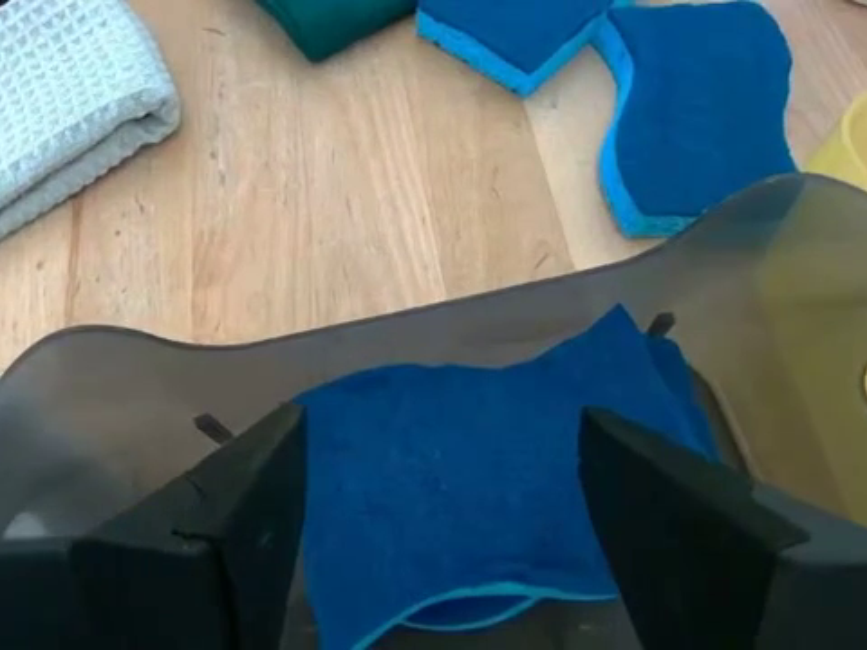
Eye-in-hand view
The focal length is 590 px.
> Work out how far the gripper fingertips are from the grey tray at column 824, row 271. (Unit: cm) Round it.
10 centimeters.
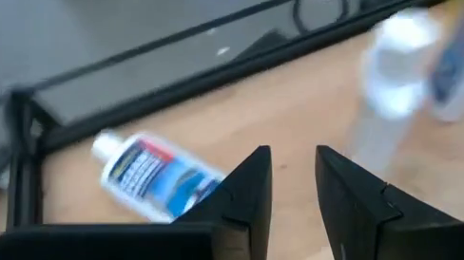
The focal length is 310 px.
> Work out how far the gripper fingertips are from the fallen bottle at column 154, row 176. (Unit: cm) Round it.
21 centimeters.
